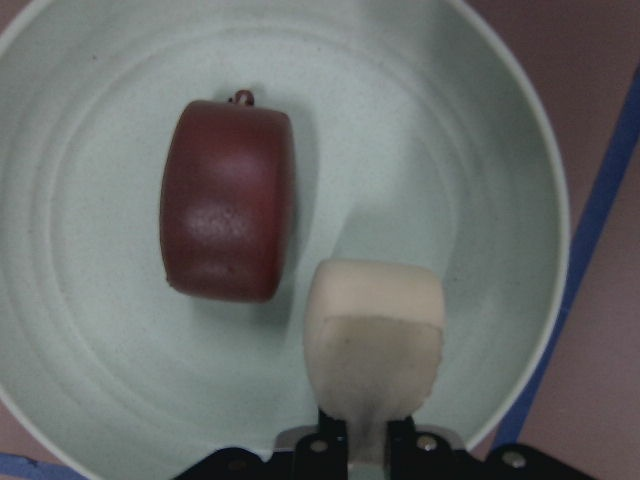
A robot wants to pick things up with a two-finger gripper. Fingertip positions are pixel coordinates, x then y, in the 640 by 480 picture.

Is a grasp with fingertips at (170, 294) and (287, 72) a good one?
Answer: Yes

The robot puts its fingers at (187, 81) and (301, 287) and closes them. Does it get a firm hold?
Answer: Yes

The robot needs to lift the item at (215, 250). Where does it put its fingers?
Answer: [[145, 188], [321, 203]]

